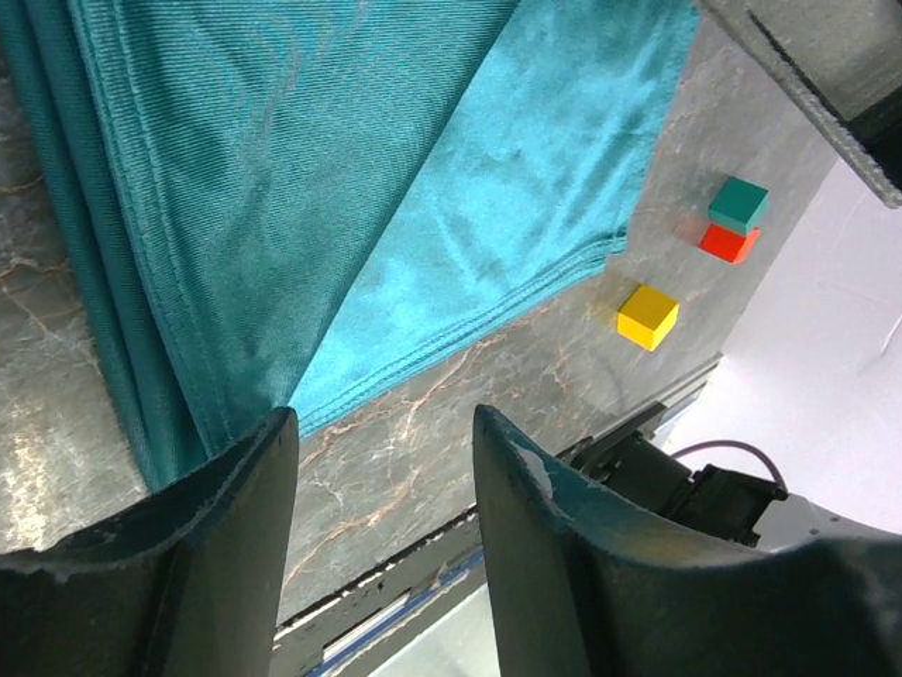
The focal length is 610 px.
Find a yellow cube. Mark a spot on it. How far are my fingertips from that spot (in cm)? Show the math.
Where the fingertips would meet: at (382, 417), depth ≈ 14.9 cm
Yellow cube: at (647, 316), depth ≈ 36.7 cm
Forward = object depth − fingertip depth = 36.7 − 14.9 = 21.8 cm
Right of the fingertips ≈ 15.7 cm
Down from the fingertips ≈ -3.3 cm
Straight-line distance = √(forward² + right² + down²) = √(21.8² + 15.7² + (-3.3)²) = 27.1 cm
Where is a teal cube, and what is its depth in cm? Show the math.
Pixel: (743, 198)
Opposite edges: (729, 228), (749, 183)
Apparent size = √((749 − 729)² + (228 − 183)²) = 49 px
True size ≈ 3.0 cm
Distance = focal length × true size / apparent size = 610 × 3.0 / 49 = 37.3 cm
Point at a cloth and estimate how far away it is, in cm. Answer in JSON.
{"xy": [329, 198], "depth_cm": 15.0}
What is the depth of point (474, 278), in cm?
22.4
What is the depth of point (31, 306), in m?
0.116
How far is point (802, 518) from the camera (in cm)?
45.3
